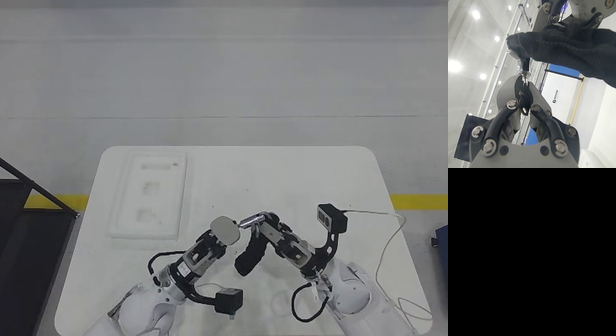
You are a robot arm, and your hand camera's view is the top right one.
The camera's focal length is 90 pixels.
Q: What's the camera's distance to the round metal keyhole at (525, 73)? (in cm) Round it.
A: Around 13 cm.
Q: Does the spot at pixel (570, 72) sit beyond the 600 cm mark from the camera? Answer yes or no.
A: No.
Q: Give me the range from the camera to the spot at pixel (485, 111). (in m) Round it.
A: Around 3.78 m.
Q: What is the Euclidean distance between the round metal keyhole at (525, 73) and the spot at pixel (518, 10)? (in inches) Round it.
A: Around 224 in.
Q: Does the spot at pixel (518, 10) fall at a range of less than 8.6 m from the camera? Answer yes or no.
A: Yes.
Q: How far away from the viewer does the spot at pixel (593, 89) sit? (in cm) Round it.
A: Around 205 cm.
